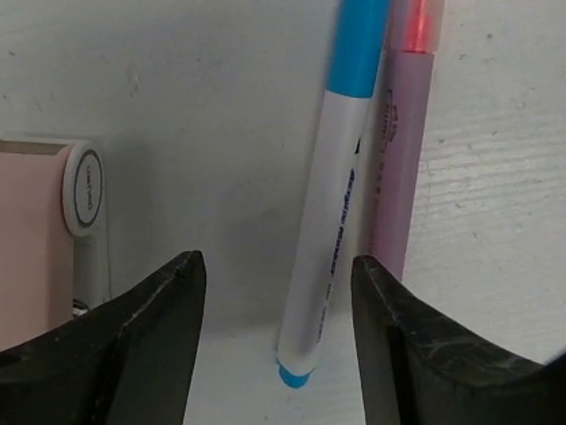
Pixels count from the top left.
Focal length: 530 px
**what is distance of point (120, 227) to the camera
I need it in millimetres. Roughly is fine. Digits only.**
162

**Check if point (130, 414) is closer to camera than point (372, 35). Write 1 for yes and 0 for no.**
1

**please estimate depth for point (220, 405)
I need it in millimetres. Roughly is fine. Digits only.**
184

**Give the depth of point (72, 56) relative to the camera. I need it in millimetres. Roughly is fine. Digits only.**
146

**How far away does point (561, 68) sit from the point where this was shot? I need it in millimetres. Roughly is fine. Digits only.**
145

